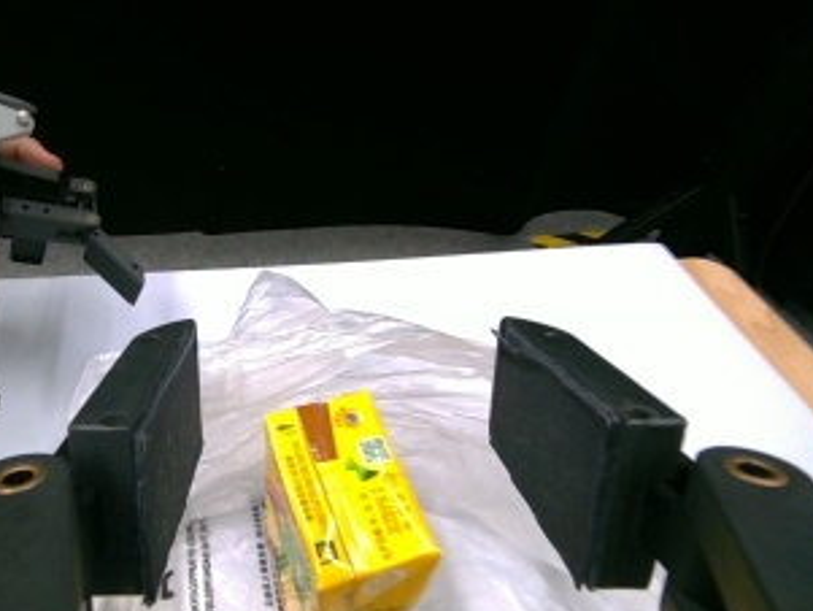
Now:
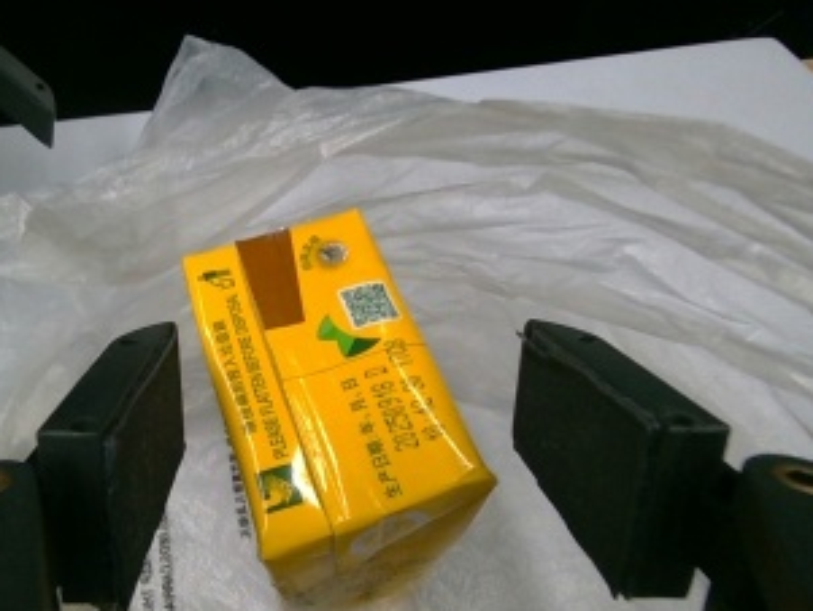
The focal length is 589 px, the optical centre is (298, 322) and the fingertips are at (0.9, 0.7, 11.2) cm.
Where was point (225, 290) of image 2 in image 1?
[291, 437]
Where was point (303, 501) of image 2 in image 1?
[339, 560]
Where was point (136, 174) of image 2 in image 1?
[228, 356]
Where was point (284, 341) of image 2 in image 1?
[327, 470]
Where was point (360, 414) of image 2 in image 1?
[369, 514]
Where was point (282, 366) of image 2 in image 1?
[326, 484]
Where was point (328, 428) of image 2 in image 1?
[353, 520]
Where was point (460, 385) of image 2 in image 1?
[427, 499]
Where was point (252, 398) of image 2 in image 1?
[310, 502]
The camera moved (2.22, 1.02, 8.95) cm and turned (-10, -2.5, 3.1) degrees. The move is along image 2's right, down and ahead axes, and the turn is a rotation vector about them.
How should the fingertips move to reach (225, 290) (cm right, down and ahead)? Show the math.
Same point in image 1: (291, 437)
Lens distortion: small
With the camera's turn undone = (291, 437) rotated by (10, 2.5, -3.1) degrees = (320, 332)
Parallax in x = 320 - 225 = 95 px
Pixels from centre = 320 - 298 = 22 px
Depth = (focal length · move right - pixels from centre · move ahead) / parallax = (589 · 2.22 - 22 · 8.95) / 95 = (1307.58 - 196.9) / 95 = 1110.68 / 95 = 11.7 cm
Right of the camera = (x - centre x) · depth / focal length = (225 - 298) · 11.7 / 589 = -1.5 cm
Down from the camera = (y - centre y) · depth / focal length = (290 - 322) · 11.7 / 589 = -0.6 cm
Offset = (right, down, depth) - fingertips = (-1.5, -0.6, 11.7) - (0.9, 0.7, 11.2) = (-2.4, -1.3, 0.5) cm
Between the fingers? maybe
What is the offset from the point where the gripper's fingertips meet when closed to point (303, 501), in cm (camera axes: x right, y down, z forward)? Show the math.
Same point in image 1: (339, 560)
Lens distortion: small
With the camera's turn undone = (339, 560) rotated by (10, 2.5, -3.1) degrees = (372, 445)
Parallax in x = 372 - 303 = 69 px
Pixels from centre = 372 - 298 = 74 px
Depth = (focal length · move right - pixels from centre · move ahead) / parallax = (589 · 2.22 - 74 · 8.95) / 69 = (1307.58 - 662.3) / 69 = 645.28 / 69 = 9.4 cm
Right of the camera = (x - centre x) · depth / focal length = (303 - 298) · 9.4 / 589 = 0.1 cm
Down from the camera = (y - centre y) · depth / focal length = (501 - 322) · 9.4 / 589 = 2.9 cm
Offset = (right, down, depth) - fingertips = (0.1, 2.9, 9.4) - (0.9, 0.7, 11.2) = (-0.8, 2.2, -1.8) cm
Between the fingers? maybe
